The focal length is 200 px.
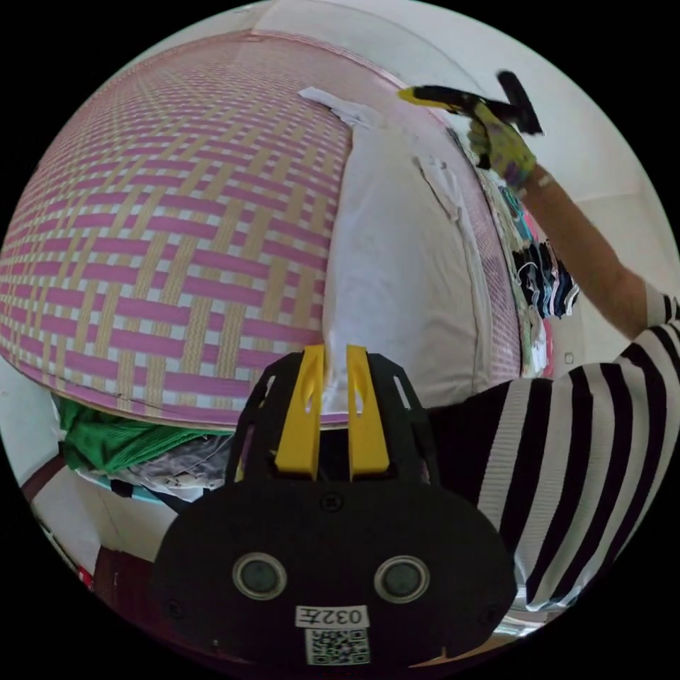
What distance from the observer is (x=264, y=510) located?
0.138 feet

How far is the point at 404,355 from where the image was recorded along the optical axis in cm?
31.9

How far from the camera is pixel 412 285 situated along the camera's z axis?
1.115 feet

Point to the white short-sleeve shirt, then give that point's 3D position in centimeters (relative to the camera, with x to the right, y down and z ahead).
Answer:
(404, 270), at (10.9, -13.9, 33.2)

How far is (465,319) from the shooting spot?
44.0cm

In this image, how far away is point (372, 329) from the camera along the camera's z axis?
11.23 inches

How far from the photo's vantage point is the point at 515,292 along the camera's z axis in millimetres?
852

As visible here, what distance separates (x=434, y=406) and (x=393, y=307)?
8.67 inches

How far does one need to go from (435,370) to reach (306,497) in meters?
0.37

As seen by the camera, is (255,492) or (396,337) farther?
(396,337)

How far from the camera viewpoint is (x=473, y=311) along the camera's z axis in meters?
0.47

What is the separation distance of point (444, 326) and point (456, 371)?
0.360 ft

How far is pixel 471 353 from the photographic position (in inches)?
17.65

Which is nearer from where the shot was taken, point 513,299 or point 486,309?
point 486,309

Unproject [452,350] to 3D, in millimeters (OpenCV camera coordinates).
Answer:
(243, 5, 403)

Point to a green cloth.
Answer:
[106, 439]

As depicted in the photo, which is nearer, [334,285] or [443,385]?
[334,285]

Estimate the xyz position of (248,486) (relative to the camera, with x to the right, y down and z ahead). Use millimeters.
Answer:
(-28, 41, 48)

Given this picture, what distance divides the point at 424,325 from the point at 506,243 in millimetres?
1191
